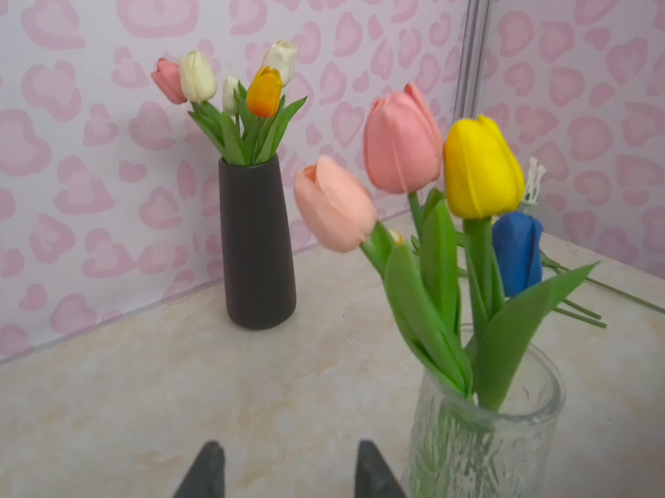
Align with the blue tulip located at [515, 231]: left or right?
Right.
Looking at this frame, should the TCP go left to align with the green leaf located at [511, 330]?
Nope.
Where does the black vase located at [254, 218] sit, left or right, with respect to the gripper?
Left.
Are my finger tips less than 28 cm off from the yellow tulip located at [482, 170]?
Yep.
